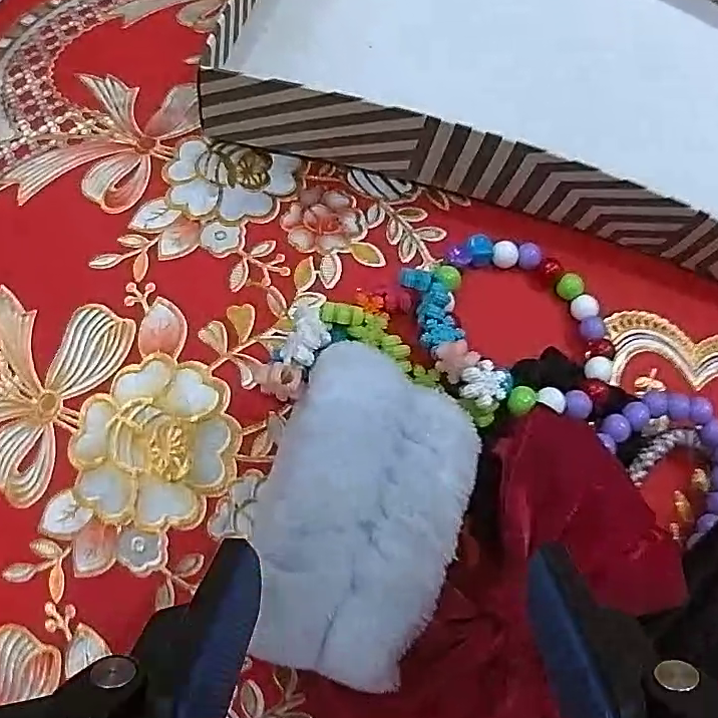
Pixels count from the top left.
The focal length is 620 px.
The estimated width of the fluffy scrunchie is 4.8 centimeters.
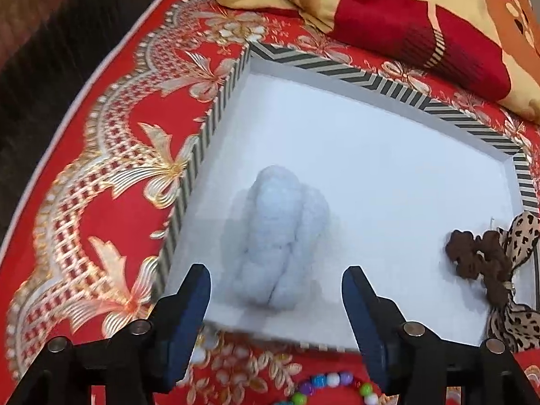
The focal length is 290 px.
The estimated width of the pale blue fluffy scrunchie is 4.1 centimeters.
